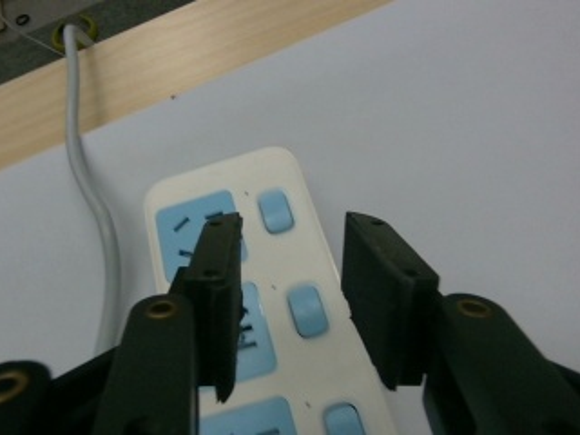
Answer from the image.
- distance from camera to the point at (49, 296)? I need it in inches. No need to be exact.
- 7in
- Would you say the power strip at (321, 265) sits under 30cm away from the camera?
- yes
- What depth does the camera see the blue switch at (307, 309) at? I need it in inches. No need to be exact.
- 6in
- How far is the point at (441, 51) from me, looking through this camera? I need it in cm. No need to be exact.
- 23cm
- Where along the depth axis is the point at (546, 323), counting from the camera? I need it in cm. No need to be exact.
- 17cm
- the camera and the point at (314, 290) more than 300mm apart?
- no
